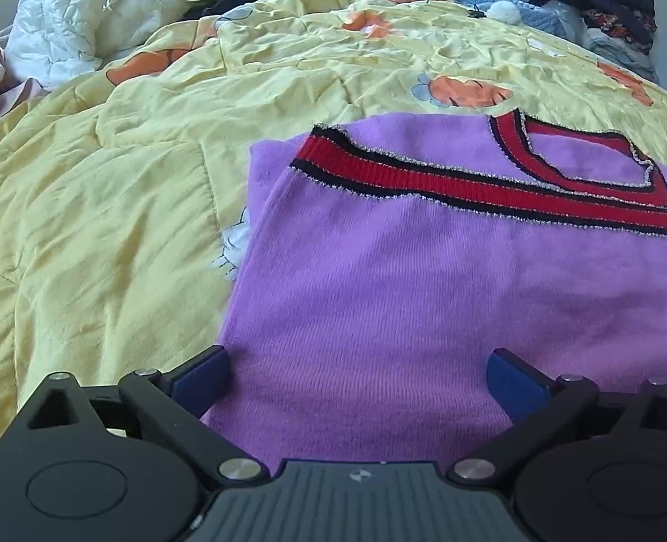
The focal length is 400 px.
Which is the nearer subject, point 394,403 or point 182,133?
point 394,403

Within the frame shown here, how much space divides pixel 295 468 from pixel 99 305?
144 millimetres

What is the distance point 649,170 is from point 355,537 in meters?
0.35

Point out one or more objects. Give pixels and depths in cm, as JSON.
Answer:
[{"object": "white quilted jacket", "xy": [59, 8], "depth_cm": 33.4}, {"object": "yellow flowered quilt", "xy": [96, 222], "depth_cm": 19.2}]

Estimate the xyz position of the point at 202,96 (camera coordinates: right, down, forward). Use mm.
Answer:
(-106, -137, 284)

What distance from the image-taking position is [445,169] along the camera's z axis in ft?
0.72

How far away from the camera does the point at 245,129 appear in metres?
0.25

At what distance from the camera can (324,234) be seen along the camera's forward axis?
0.594ft

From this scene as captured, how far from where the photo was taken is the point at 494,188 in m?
0.21

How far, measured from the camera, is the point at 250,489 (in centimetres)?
5.6

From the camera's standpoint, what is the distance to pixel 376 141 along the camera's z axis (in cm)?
23.4

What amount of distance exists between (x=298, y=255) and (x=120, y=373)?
91 mm

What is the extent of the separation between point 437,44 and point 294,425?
0.44 meters

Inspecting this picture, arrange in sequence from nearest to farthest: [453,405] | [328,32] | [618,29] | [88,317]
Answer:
1. [453,405]
2. [88,317]
3. [328,32]
4. [618,29]

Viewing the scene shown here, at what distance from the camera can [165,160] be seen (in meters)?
0.23

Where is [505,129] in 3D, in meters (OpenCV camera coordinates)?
(0.126, -0.105, 0.263)

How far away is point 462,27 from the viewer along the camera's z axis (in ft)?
1.60

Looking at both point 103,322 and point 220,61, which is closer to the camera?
point 103,322
